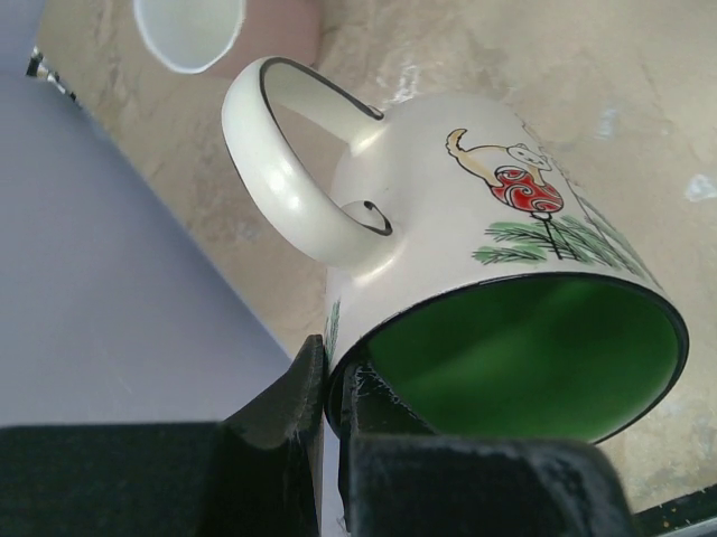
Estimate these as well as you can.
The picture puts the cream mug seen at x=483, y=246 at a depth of ten centimetres.
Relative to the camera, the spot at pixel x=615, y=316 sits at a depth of fourteen centimetres.
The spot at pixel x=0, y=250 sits thirty-four centimetres from the camera.
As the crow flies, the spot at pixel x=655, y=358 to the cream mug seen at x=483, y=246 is seven centimetres.
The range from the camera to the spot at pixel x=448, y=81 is thirty-one centimetres.
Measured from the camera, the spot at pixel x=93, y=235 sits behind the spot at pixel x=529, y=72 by twelve centimetres.
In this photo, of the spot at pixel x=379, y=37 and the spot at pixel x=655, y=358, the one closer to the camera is the spot at pixel x=655, y=358.
